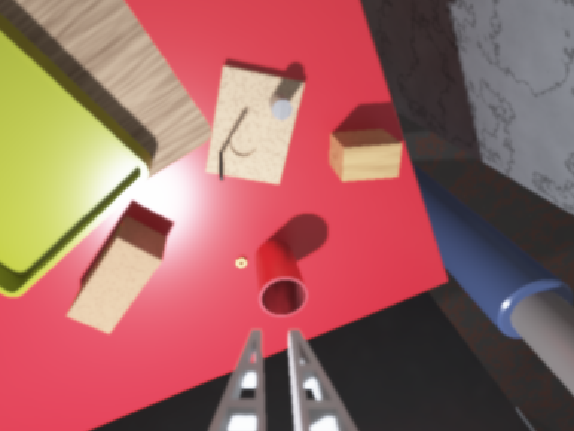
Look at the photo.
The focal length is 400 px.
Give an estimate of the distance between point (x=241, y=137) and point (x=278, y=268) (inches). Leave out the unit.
5
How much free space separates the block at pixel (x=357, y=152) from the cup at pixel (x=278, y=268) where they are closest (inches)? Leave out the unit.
4
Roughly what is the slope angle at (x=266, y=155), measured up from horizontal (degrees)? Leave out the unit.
0
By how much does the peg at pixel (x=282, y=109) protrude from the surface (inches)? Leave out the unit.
1
